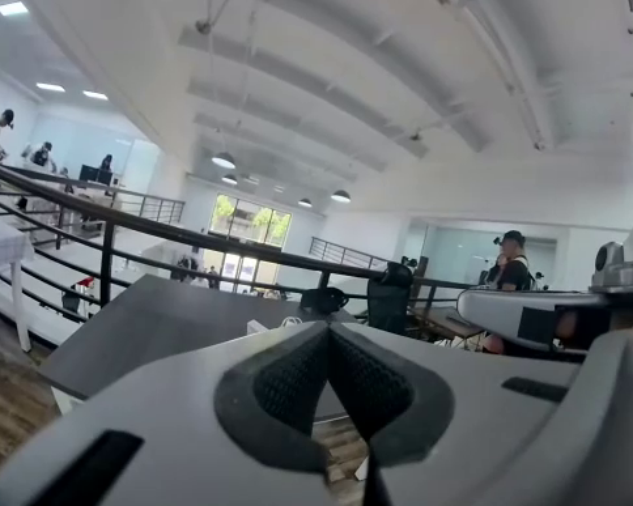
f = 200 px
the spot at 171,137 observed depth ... 3.65 meters
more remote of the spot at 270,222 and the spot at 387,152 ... the spot at 270,222
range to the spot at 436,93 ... 2.04 meters
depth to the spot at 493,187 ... 2.74 meters
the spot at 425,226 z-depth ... 5.45 meters
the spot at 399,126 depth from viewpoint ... 3.32 meters
